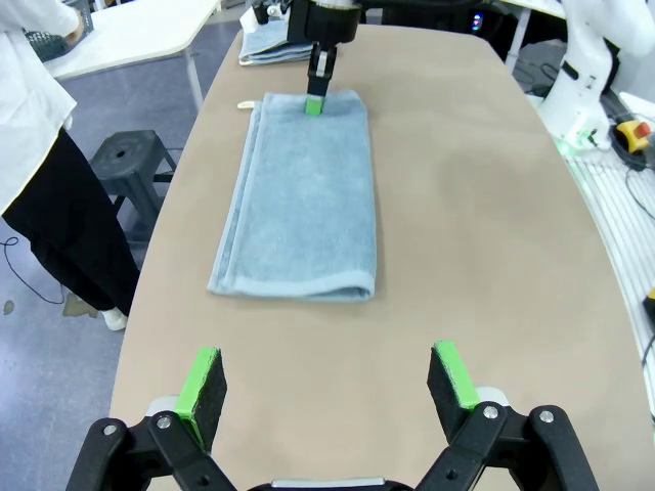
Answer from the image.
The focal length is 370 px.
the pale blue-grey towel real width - 175 millimeters
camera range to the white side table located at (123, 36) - 835 millimeters
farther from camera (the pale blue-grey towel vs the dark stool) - The dark stool
